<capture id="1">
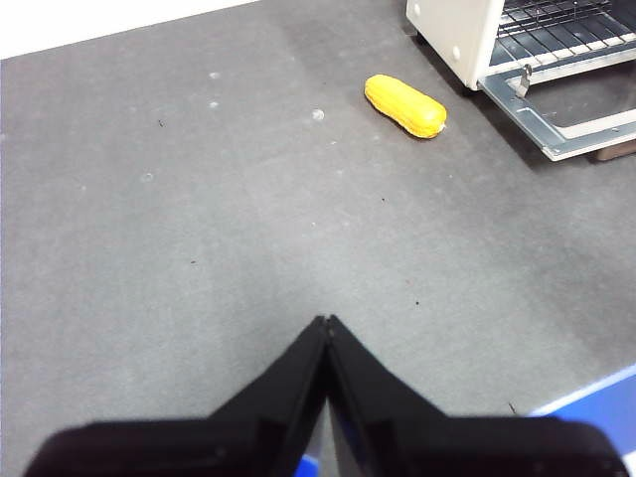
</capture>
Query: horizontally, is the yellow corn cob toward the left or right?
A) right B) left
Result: A
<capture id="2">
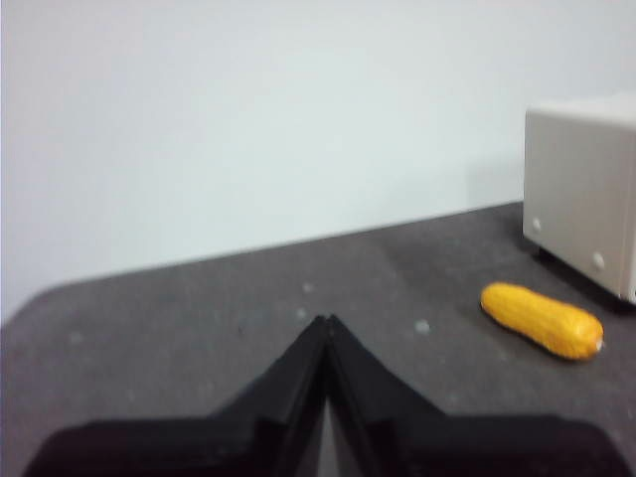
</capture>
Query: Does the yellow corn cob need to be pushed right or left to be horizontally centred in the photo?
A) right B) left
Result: B
